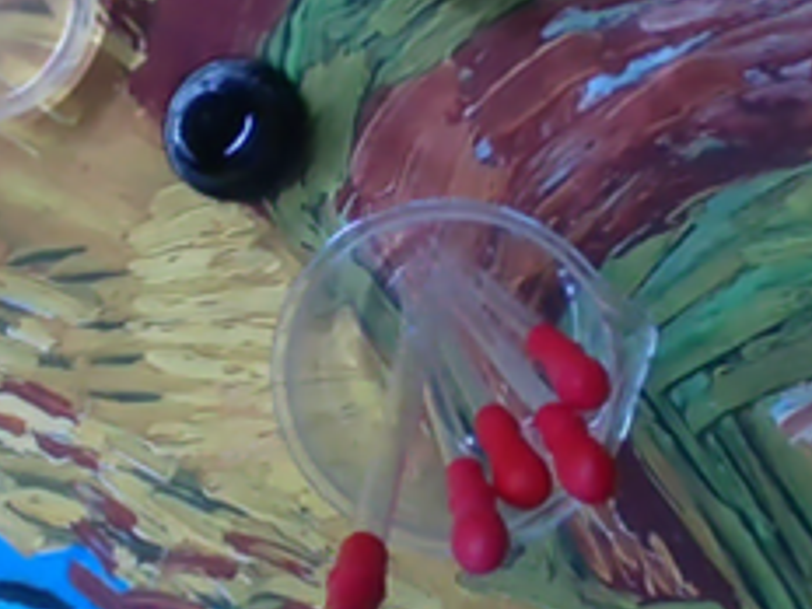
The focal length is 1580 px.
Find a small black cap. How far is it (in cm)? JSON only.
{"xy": [232, 110], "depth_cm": 47.1}
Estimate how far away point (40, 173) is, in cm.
49.7
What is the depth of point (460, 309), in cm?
46.6
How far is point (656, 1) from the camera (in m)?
0.474
